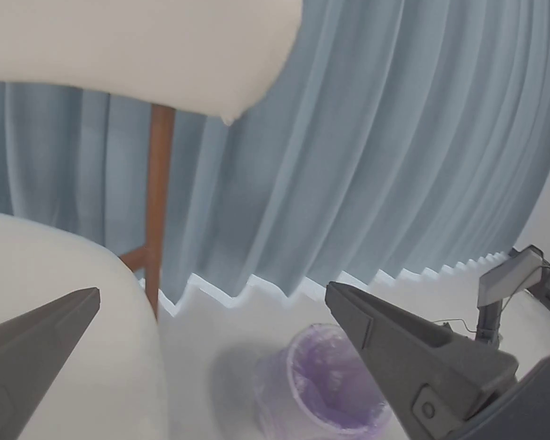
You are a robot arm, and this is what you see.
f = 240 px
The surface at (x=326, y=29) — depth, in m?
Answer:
0.410
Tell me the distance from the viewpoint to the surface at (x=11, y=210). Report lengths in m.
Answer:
0.348
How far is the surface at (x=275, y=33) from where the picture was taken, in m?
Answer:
0.114
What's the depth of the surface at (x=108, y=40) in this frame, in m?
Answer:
0.121
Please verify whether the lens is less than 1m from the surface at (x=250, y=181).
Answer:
Yes.
